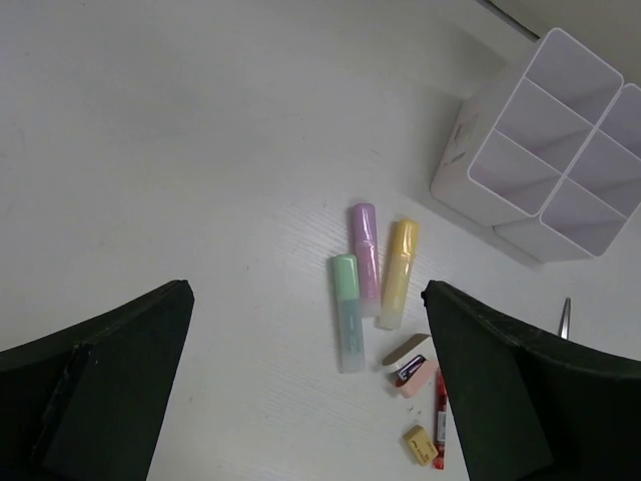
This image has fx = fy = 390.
> Order the surface at (420, 347) and the surface at (488, 329) by distance to the camera: which is closest?
A: the surface at (488, 329)
B: the surface at (420, 347)
A: the surface at (488, 329)
> What's the camera depth reading for the green highlighter @ (347, 325)?
A: 70.8 cm
B: 39.4 cm
C: 228.6 cm
D: 127.2 cm
B: 39.4 cm
> What's the camera's distance to the surface at (148, 228)?
A: 16.5 cm
B: 7.6 cm
C: 3.5 cm
D: 35.9 cm
D: 35.9 cm
> Am I right that the surface at (463, 54) is closer to the camera than the surface at (581, 93), or not?
A: Yes
B: No
B: No
> For this image, determine the depth of the surface at (374, 49).
A: 90.9 cm
B: 32.6 cm
C: 64.5 cm
D: 45.8 cm
D: 45.8 cm
> What's the z-distance of the surface at (284, 458) from the camera?
A: 71.9 cm
B: 36.6 cm
C: 141.2 cm
B: 36.6 cm
